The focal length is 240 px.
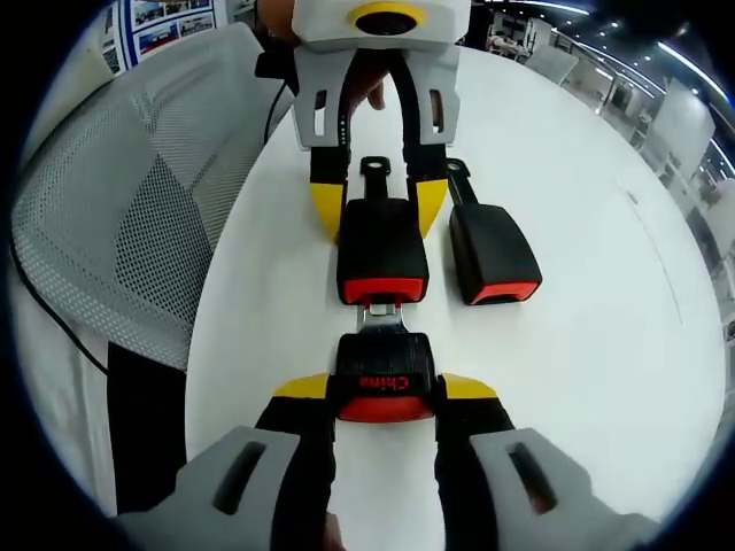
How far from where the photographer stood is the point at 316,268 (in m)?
0.16

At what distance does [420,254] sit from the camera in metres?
0.13

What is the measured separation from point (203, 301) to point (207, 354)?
0.133ft

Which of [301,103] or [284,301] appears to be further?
[284,301]

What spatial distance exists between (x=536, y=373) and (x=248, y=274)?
0.685 feet

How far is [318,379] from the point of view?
0.326 ft

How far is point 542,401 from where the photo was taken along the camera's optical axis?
11.4cm

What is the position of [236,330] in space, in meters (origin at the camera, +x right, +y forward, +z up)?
(-0.088, 0.136, -0.035)

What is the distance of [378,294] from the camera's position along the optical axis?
135mm

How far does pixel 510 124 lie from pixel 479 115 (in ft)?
0.18

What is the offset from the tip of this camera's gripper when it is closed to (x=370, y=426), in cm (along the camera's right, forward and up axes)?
(-0.5, -1.4, -1.9)

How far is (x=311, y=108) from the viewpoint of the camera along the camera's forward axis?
0.11 metres

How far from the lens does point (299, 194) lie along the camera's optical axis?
198 millimetres

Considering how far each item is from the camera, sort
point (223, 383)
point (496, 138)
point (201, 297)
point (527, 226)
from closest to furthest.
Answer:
1. point (223, 383)
2. point (201, 297)
3. point (527, 226)
4. point (496, 138)

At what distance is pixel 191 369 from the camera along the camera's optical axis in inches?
4.68

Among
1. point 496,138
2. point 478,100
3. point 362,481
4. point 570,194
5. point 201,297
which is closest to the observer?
point 362,481

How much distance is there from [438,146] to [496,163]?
0.525ft

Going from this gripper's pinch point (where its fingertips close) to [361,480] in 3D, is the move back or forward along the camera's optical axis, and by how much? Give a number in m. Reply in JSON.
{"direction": "back", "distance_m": 0.031}

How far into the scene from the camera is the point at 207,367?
0.397ft

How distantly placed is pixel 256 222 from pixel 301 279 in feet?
0.24

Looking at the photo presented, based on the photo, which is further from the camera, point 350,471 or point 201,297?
point 201,297

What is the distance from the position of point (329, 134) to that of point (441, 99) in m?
0.07

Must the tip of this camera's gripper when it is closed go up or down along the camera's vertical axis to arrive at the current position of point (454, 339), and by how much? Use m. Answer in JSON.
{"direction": "up", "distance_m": 0.023}

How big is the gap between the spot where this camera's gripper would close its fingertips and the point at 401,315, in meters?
0.04

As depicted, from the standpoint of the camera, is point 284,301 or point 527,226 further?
point 527,226

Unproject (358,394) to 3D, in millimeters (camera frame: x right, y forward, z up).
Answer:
(-6, 100, -53)

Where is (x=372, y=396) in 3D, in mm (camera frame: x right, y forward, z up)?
(0, 99, -54)
